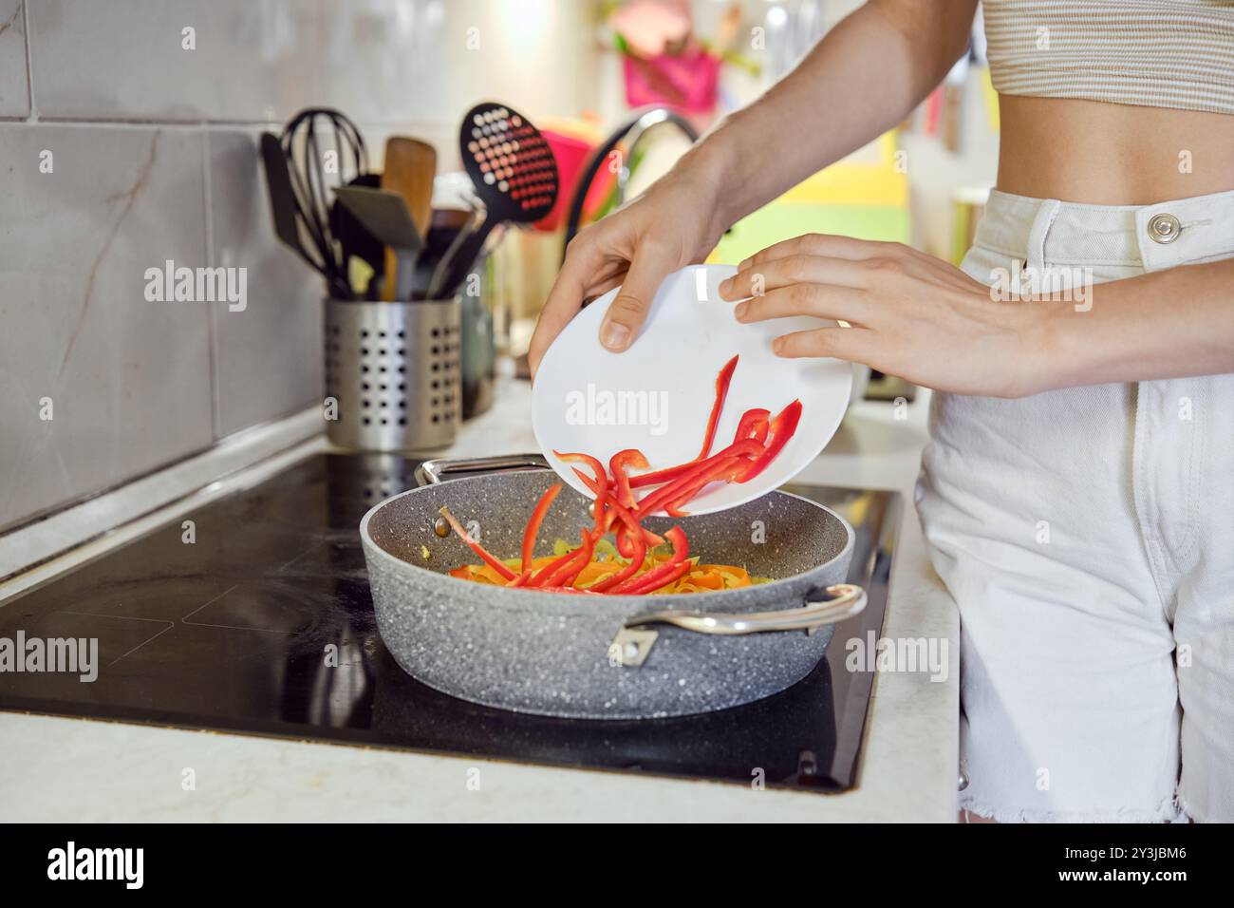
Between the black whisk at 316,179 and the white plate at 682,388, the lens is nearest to the white plate.
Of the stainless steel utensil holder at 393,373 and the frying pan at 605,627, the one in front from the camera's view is the frying pan.
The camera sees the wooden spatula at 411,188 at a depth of 5 feet.
